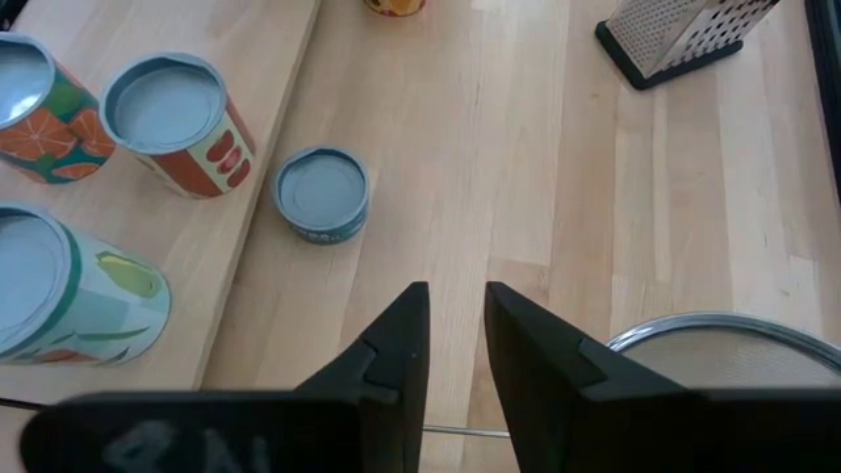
From the middle of the image, which direction, right or left, should a sideways sweep go so that it reaches the border having never met the box grater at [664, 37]?
Answer:
left
Suppose a fan blew on the box grater from the side that faces the centre of the picture. Which way would it get pushed, left or right?
Answer:
right
